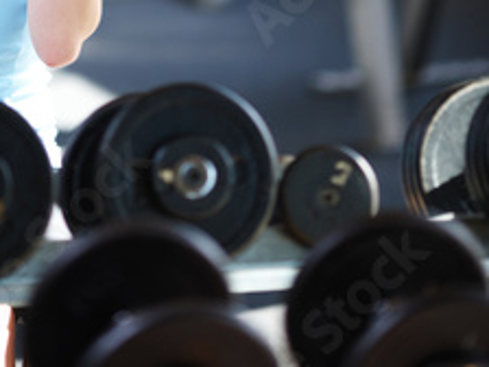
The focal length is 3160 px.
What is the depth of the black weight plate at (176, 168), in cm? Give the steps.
Edges: (96, 168), (278, 168)
Real span ~ 20.7 cm
Span in the image = 278 - 96 = 182 px
Depth = focal length * real span / span in the image = 3160 * 20.7 / 182 = 359.4 cm
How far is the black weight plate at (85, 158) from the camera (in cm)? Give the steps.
Edges: (112, 99), (75, 236)
Real span ~ 16.2 cm
Span in the image = sqrt((112 - 75)**2 + (236 - 99)**2) = 142 px
Depth = focal length * real span / span in the image = 3160 * 16.2 / 142 = 360.5 cm
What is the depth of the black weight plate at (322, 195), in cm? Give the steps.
Edges: (314, 145), (313, 245)
Real span ~ 11.8 cm
Span in the image = sqrt((314 - 313)**2 + (245 - 145)**2) = 100 px
Depth = focal length * real span / span in the image = 3160 * 11.8 / 100 = 372.9 cm
